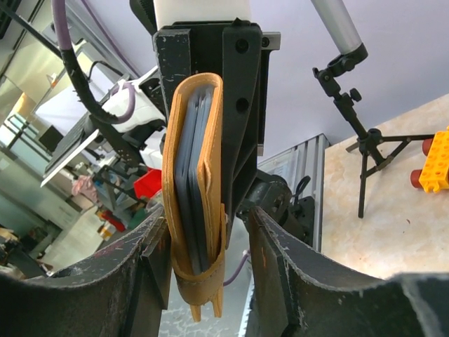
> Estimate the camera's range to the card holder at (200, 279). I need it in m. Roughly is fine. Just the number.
0.11
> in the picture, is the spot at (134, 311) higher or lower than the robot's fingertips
lower
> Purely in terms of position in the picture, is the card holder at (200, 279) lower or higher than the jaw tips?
lower
